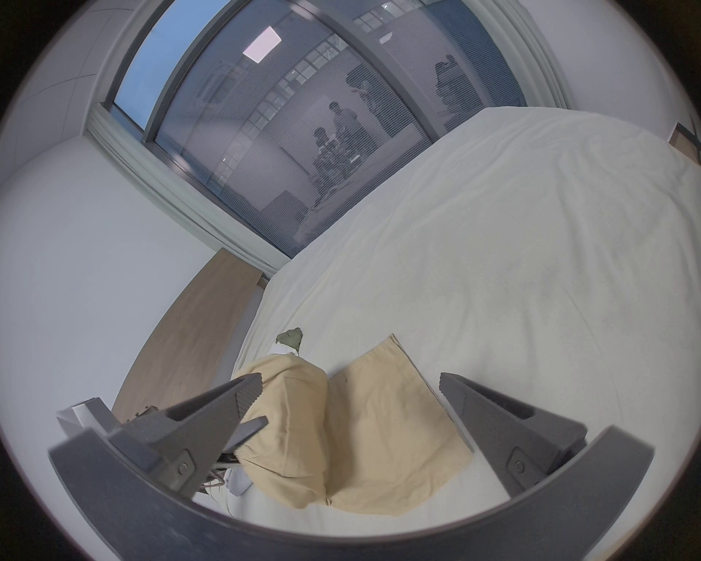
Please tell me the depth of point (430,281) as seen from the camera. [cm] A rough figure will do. Roughly 36 cm.
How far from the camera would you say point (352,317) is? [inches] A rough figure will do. Roughly 18 in.
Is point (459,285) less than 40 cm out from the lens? Yes.
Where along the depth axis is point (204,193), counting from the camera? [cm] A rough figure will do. Roughly 103 cm.
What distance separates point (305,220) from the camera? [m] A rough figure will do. Roughly 1.26 m.
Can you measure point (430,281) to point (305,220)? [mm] Roughly 1109 mm.
